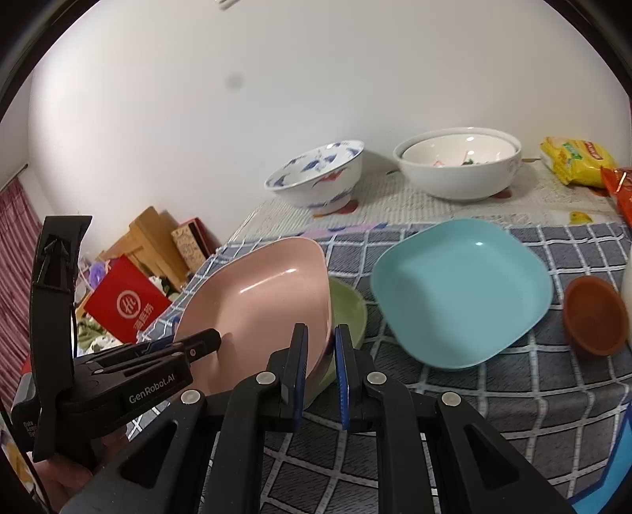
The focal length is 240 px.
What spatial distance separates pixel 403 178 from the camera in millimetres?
395

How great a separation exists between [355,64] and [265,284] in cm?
40.1

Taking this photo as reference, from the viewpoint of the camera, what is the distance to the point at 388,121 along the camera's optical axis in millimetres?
373

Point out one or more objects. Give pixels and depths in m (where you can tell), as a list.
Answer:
- plain white wall [277,99]: 0.402 m
- striped curtain [16,245]
- blue plate [462,293]: 0.185 m
- green bowl [350,312]

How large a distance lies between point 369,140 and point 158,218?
0.747 m

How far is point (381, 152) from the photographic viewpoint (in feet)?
1.377

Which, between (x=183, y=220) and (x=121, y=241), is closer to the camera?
(x=183, y=220)

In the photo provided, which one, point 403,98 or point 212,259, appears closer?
point 403,98

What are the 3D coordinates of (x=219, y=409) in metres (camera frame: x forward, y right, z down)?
(0.064, -0.033, 0.045)

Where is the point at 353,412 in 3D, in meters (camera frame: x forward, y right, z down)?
(0.066, 0.010, 0.045)

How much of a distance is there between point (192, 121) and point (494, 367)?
0.730 meters

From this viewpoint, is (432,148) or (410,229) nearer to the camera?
(410,229)

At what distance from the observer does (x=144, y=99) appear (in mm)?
443

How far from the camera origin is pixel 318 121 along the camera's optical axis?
415 millimetres

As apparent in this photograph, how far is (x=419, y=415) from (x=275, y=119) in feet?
1.750

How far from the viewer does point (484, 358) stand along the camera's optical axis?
0.137 meters

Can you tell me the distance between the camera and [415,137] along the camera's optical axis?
0.350 meters

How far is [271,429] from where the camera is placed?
0.064m
